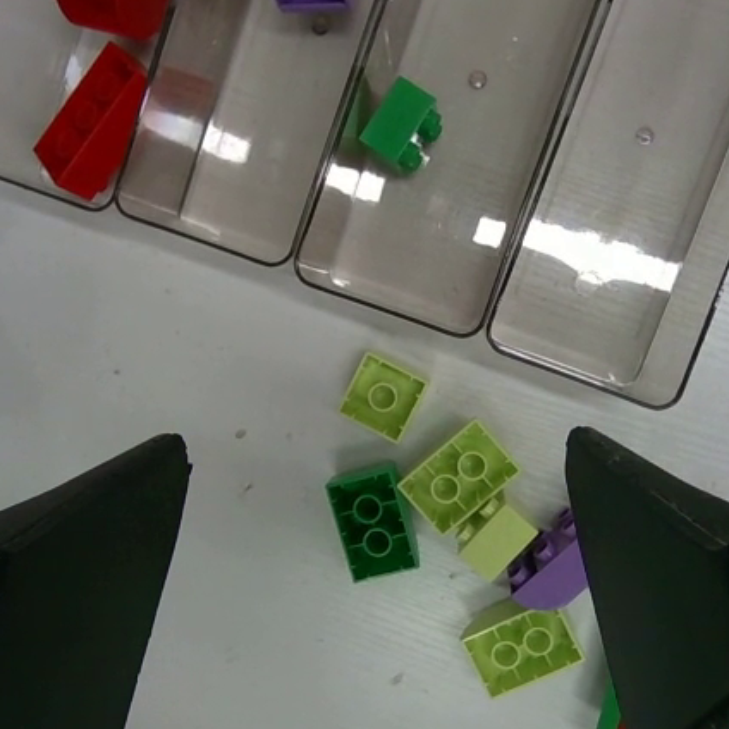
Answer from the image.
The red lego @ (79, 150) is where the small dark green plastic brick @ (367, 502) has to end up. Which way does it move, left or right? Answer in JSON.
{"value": "left"}
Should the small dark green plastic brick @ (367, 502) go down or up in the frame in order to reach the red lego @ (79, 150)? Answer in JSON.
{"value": "up"}
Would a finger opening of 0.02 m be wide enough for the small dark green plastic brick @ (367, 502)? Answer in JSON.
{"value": false}
